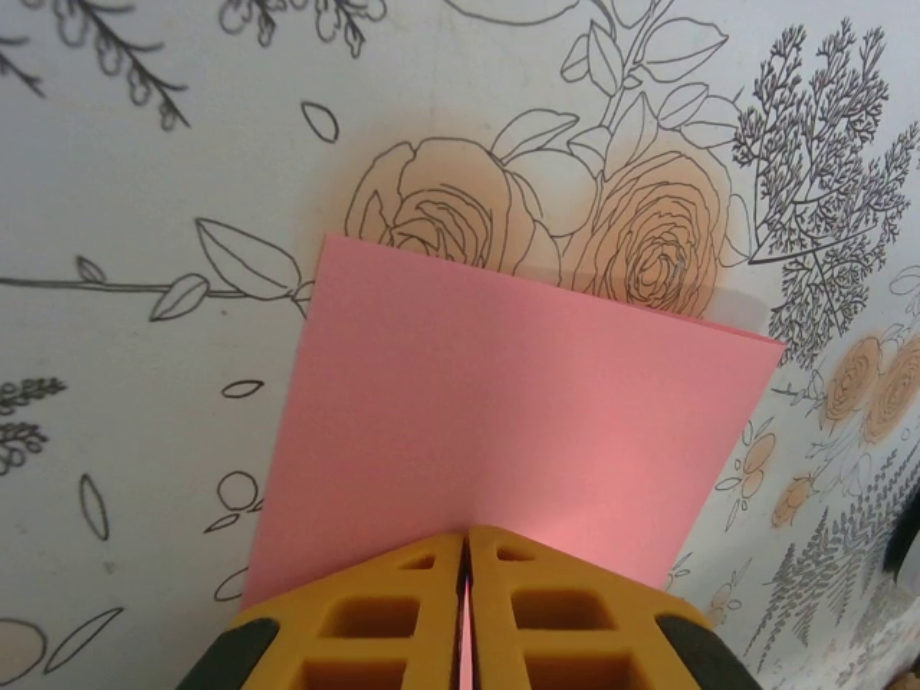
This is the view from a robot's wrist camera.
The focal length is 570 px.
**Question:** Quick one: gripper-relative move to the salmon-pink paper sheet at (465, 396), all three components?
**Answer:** 0 mm to the left, 32 mm up, 2 mm back.

